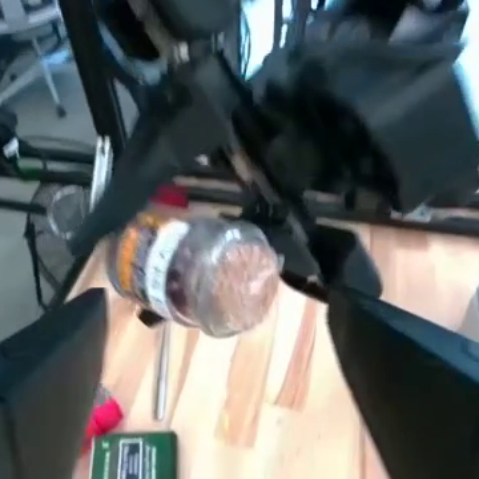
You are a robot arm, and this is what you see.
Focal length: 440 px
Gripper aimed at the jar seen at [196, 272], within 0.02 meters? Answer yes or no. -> Yes
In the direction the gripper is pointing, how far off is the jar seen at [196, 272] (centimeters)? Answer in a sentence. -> Looking down the gripper's axis, the fingertips are behind the jar seen at [196, 272] by 2.9 centimeters.
